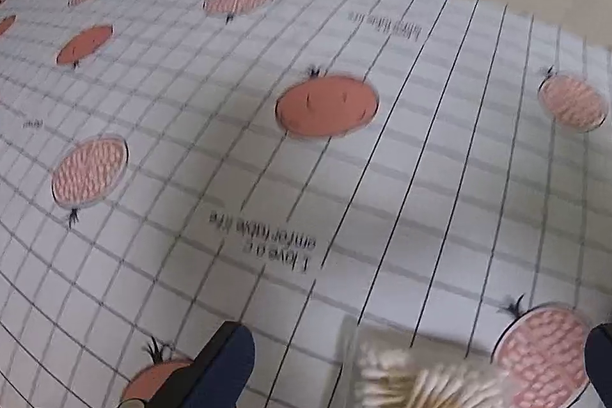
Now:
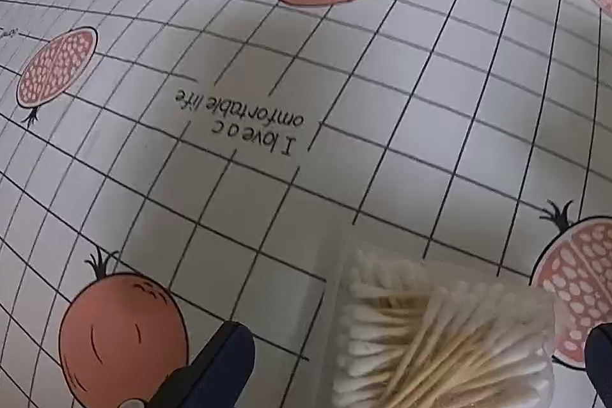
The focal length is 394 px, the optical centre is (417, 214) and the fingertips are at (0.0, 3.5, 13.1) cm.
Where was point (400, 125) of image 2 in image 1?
[390, 244]
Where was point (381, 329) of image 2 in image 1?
[384, 398]
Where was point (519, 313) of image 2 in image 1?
[481, 382]
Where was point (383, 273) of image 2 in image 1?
[382, 360]
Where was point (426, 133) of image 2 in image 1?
[410, 250]
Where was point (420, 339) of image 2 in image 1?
[412, 403]
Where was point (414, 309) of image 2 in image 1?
[406, 384]
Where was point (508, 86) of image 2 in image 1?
[473, 202]
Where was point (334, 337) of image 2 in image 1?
[350, 405]
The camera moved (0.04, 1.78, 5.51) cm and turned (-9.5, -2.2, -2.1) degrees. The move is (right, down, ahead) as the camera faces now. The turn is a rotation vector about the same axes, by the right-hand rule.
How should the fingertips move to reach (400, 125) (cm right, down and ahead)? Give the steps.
In image 1: (390, 244)
Lens distortion: small
Without the rotation = (390, 244) rotated by (9.5, 2.2, 2.1) degrees = (405, 178)
Disparity in y = 178 - 125 = 53 px
Pixels from centre = 178 - 214 = -36 px
Depth = (focal length · move down - pixels from centre · move ahead) / disparity = (394 · 1.78 - (-36) · 5.51) / 53 = (701.32 - (-198.36)) / 53 = 899.68 / 53 = 17.0 cm
Right of the camera = (x - centre x) · depth / focal length = (400 - 417) · 17.0 / 394 = -0.7 cm
Down from the camera = (y - centre y) · depth / focal length = (125 - 214) · 17.0 / 394 = -3.8 cm
Offset = (right, down, depth) - fingertips = (-0.7, -3.8, 17.0) - (0.0, 3.5, 13.1) = (-0.7, -7.3, 3.9) cm
Would closing now pinch that exact spot? no
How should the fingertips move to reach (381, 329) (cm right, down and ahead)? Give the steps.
In image 1: (384, 398)
Lens distortion: too large to triangulate
Depth by eye ≈ 11.4 cm
Right of the camera = (x - centre x) · depth / focal length = (381 - 417) · 11.4 / 394 = -1.0 cm
Down from the camera = (y - centre y) · depth / focal length = (329 - 214) · 11.4 / 394 = 3.3 cm
Offset = (right, down, depth) - fingertips = (-1.0, 3.3, 11.4) - (0.0, 3.5, 13.1) = (-1.0, -0.2, -1.7) cm
Would closing now pinch that exact spot? yes
